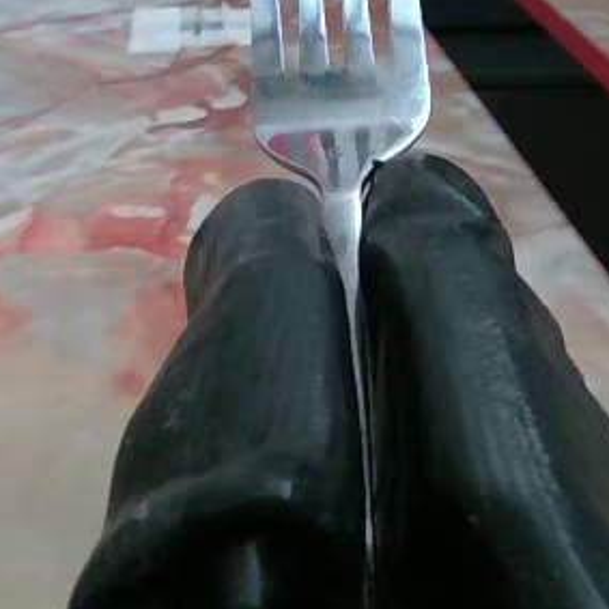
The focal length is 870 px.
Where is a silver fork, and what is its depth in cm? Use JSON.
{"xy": [330, 121], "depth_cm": 11.4}
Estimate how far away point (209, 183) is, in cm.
41.7
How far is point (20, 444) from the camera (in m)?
0.27
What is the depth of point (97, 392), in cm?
29.0
